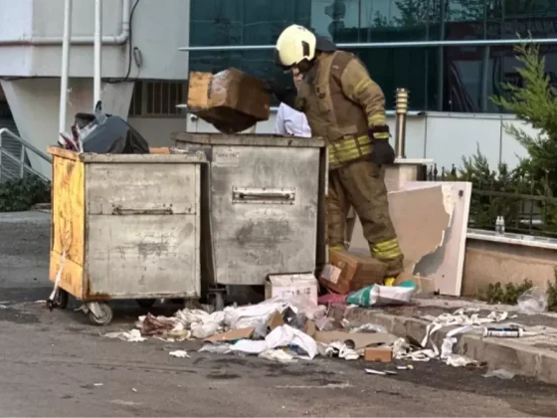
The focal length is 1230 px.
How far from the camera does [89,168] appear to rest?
8.54 metres

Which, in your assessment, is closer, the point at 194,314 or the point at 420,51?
the point at 194,314

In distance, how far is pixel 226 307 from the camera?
895 centimetres

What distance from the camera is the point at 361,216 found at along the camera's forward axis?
31.2ft

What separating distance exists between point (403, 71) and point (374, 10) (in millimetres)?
988

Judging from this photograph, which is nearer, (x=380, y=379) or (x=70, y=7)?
(x=380, y=379)

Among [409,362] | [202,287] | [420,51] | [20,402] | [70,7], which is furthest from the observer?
[70,7]

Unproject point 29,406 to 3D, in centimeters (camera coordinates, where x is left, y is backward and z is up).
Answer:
(122, -606, -97)

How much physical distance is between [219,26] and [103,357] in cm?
1189

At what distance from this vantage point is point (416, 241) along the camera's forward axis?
31.5ft

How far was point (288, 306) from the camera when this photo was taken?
8.52m

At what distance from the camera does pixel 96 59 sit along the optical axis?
17171mm

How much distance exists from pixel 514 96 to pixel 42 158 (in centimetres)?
1307

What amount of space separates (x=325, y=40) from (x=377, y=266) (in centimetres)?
180

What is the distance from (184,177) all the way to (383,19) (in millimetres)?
7366

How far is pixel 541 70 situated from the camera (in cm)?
957

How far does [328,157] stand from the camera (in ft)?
30.7

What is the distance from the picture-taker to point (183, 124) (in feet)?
74.7

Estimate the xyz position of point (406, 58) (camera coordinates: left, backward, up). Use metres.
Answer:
(-1.58, -15.12, 1.86)

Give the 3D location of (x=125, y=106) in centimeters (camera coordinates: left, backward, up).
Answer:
(260, -2103, 174)

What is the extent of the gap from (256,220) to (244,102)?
95 cm

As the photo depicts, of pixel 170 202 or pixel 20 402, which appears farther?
pixel 170 202

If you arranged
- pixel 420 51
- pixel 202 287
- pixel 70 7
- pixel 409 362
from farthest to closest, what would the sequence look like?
pixel 70 7 → pixel 420 51 → pixel 202 287 → pixel 409 362
